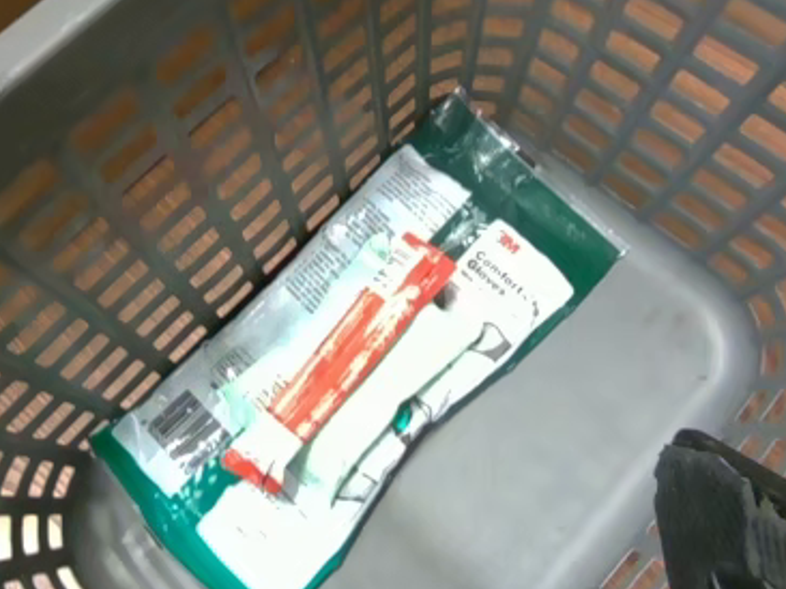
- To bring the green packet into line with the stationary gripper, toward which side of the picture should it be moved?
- Left.
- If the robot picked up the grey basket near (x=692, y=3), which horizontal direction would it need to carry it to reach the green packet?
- Left.
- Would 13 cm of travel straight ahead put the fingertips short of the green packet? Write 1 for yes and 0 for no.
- 1
